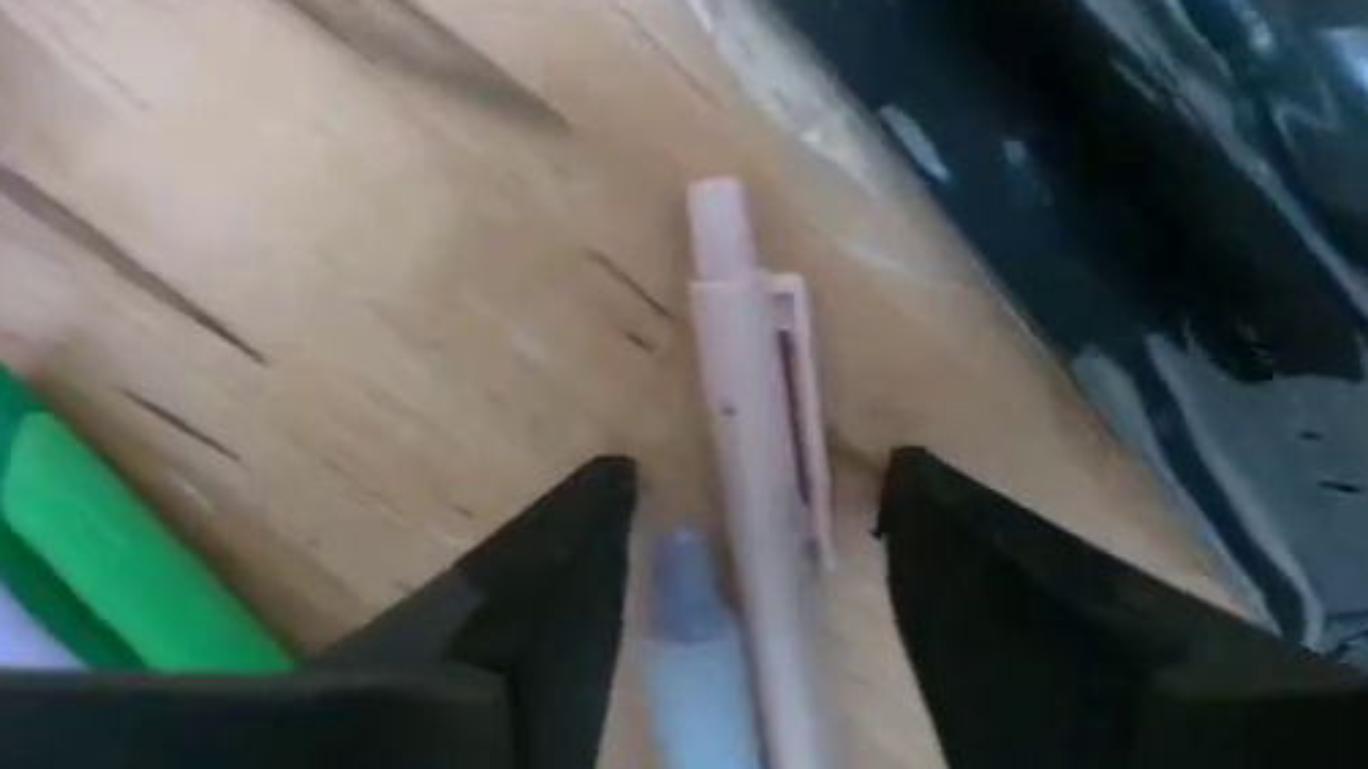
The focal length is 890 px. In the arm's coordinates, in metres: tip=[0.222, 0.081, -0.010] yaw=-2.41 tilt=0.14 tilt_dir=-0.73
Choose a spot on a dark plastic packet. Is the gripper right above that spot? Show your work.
Dark plastic packet: at (1138, 28)
Going straight down, the gripper lands at: (752, 480)
Gap right in the image ≈ 0.040 m
Gap up in the image ≈ 0.054 m
Image right, in the arm's axes = (cos(yaw), sin(yaw)) = (cos(-2.41), sin(-2.41)) = (-0.744, -0.668)
Image up, in the arm's axes = (-sin(yaw), cos(yaw)) = (0.668, -0.744)
Move = gap right × image right + gap up × image up = 0.040 × (-0.744, -0.668) + 0.054 × (0.668, -0.744) = (0.006, -0.067) m
New position = tip + move = (0.222, 0.081) + (0.006, -0.067) = (0.228, 0.014) m
Distance to move = √(0.006² + (-0.067)²) = 0.067 m
Lined up (within 0.02 m)? 0.067 ≥ 0.02, so no
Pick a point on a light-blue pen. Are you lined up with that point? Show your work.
Light-blue pen: at (697, 661)
Going straight down, the gripper lands at: (752, 480)
Gap right in the image ≈ -0.006 m
Gap up in the image ≈ -0.024 m
Image right, in the arm's axes = (cos(yaw), sin(yaw)) = (cos(-2.41), sin(-2.41)) = (-0.744, -0.668)
Image up, in the arm's axes = (-sin(yaw), cos(yaw)) = (0.668, -0.744)
Move = gap right × image right + gap up × image up = -0.006 × (-0.744, -0.668) + (-0.024) × (0.668, -0.744) = (-0.012, 0.022) m
New position = tip + move = (0.222, 0.081) + (-0.012, 0.022) = (0.210, 0.103) m
Distance to move = √((-0.012)² + 0.022²) = 0.025 m
Lined up (within 0.02 m)? 0.025 ≥ 0.02, so no
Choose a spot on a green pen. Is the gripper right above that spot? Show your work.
Green pen: at (25, 479)
Going straight down, the gripper lands at: (752, 480)
Gap right in the image ≈ -0.083 m
Gap up in the image ≈ 0.003 m
Image right, in the arm's axes = (cos(yaw), sin(yaw)) = (cos(-2.41), sin(-2.41)) = (-0.744, -0.668)
Image up, in the arm's axes = (-sin(yaw), cos(yaw)) = (0.668, -0.744)
Move = gap right × image right + gap up × image up = -0.083 × (-0.744, -0.668) + 0.003 × (0.668, -0.744) = (0.064, 0.053) m
New position = tip + move = (0.222, 0.081) + (0.064, 0.053) = (0.286, 0.134) m
Distance to move = √(0.064² + 0.053²) = 0.083 m
Lined up (within 0.02 m)? 0.083 ≥ 0.02, so no
